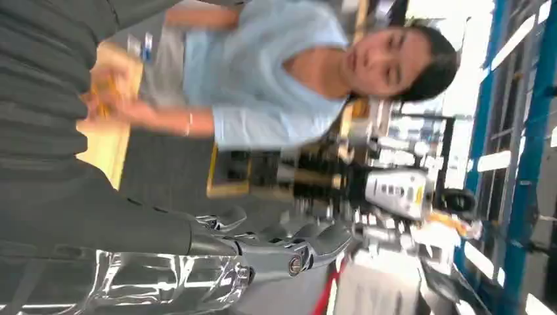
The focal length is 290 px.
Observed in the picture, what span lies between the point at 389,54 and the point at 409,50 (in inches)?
1.63

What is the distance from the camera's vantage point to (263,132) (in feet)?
2.42

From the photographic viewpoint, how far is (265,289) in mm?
3493

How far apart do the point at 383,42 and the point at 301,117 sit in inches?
10.50

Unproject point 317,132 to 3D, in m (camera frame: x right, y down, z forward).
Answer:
(0.107, -0.076, 0.793)

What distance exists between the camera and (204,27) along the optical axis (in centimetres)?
84.5

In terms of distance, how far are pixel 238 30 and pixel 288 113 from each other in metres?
0.30

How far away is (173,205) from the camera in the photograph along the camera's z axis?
177.0cm

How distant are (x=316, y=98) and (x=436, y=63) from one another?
29.0cm

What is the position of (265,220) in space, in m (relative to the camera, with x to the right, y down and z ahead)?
(-0.147, 0.672, 3.150)

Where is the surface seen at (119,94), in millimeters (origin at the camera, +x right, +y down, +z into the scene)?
(-245, -99, 432)

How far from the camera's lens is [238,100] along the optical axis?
0.82 meters

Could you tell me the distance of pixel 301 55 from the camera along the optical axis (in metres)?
0.76

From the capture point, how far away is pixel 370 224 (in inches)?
74.43

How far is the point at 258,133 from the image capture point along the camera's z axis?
732 millimetres

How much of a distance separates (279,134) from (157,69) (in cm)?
38.3

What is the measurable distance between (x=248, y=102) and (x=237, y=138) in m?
0.14

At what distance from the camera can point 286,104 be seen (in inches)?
30.74
